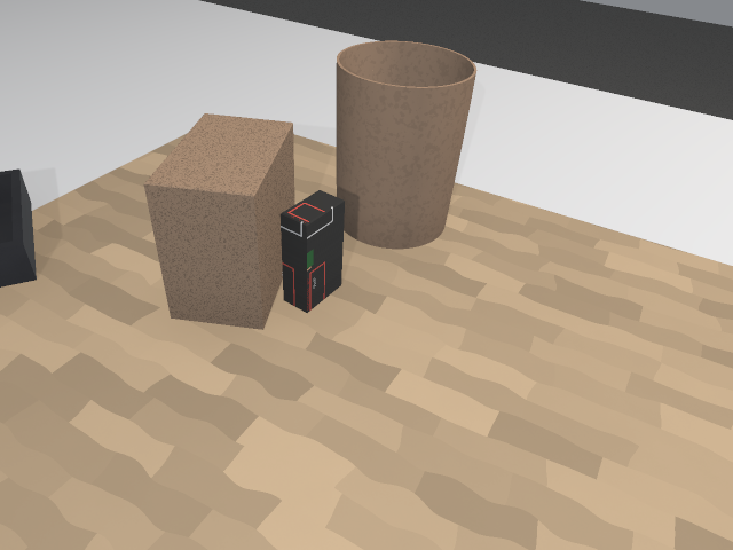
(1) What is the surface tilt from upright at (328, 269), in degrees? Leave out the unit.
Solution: 0
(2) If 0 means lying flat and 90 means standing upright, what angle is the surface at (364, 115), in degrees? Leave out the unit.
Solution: 89
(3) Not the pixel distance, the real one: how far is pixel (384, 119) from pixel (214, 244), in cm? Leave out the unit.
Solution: 13
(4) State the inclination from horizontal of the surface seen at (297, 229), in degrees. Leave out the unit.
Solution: 90
